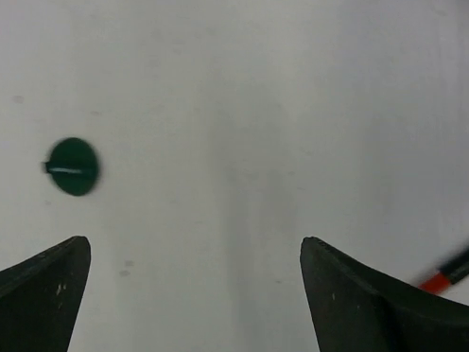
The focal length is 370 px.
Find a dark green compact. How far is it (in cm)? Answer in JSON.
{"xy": [72, 164], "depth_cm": 32.0}
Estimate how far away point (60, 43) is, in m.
0.310
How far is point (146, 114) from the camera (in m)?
0.298
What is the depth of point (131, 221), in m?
0.323
